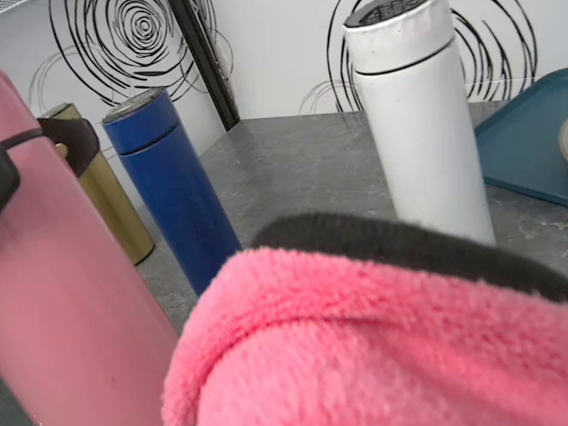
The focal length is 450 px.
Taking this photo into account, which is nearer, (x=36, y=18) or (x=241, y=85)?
(x=36, y=18)

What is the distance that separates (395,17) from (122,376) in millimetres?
228

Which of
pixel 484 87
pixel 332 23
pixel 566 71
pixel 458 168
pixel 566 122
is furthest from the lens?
pixel 332 23

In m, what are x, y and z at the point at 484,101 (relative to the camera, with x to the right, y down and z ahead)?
(0.281, -0.151, 0.668)

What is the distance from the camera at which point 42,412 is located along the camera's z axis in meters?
0.161

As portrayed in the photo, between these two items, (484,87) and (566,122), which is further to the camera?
(484,87)

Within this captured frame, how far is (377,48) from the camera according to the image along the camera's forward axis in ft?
0.907

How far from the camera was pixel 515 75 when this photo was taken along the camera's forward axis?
24.65 inches

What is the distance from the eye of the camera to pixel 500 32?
608mm

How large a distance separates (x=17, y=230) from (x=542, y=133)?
0.527 metres

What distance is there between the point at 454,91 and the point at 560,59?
38.8 cm

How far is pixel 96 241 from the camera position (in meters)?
0.167

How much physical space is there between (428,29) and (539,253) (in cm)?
21.9

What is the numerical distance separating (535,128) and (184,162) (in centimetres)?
38.9

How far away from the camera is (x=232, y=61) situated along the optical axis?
0.932m

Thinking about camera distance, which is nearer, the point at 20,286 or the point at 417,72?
the point at 20,286

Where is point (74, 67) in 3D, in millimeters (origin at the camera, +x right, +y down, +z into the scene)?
(-369, -238, 746)

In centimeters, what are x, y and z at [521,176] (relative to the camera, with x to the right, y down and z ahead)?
(23.0, -3.5, 46.8)

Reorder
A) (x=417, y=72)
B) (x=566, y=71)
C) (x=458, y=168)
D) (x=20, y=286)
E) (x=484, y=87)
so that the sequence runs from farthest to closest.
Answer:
1. (x=484, y=87)
2. (x=566, y=71)
3. (x=458, y=168)
4. (x=417, y=72)
5. (x=20, y=286)

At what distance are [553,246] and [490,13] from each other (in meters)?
0.342

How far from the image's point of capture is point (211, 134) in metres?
0.975

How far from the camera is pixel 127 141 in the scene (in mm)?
370

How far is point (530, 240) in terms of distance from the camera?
40.8cm
